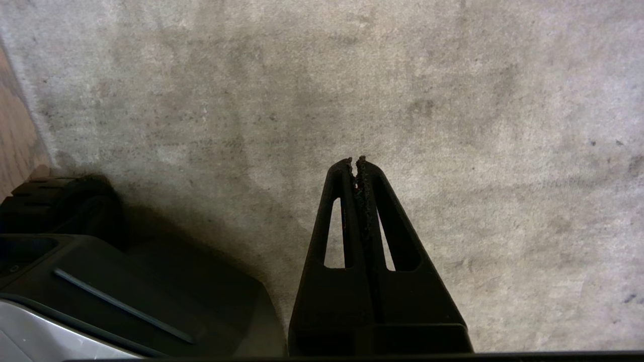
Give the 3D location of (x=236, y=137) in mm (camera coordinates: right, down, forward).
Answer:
(-114, -52, 422)

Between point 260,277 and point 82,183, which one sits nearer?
point 82,183

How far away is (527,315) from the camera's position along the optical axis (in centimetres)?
53.5

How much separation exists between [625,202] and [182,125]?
24.20 inches

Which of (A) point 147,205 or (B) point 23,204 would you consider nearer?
(B) point 23,204

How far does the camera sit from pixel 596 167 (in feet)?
1.456

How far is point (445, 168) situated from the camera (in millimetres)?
439

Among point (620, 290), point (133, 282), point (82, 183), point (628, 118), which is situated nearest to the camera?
point (133, 282)

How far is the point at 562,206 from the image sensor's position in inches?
18.29

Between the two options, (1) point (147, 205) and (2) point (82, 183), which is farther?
(1) point (147, 205)

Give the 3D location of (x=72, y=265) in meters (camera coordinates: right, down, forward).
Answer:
(-0.196, 0.068, 0.251)

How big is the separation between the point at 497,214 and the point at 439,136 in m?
0.152

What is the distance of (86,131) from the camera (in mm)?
416

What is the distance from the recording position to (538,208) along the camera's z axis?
1.524 ft

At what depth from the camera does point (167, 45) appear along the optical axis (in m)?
0.380

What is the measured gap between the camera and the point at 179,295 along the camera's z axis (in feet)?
0.991

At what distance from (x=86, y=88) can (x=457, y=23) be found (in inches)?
17.54

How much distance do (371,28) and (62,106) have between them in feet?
1.274

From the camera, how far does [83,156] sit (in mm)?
428

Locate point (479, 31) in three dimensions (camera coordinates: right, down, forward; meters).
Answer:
(0.176, -0.168, 0.377)

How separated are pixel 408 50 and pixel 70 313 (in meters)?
0.400

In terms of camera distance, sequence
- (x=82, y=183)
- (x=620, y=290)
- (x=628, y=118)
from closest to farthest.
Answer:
(x=82, y=183) < (x=628, y=118) < (x=620, y=290)

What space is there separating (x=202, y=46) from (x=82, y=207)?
0.766ft
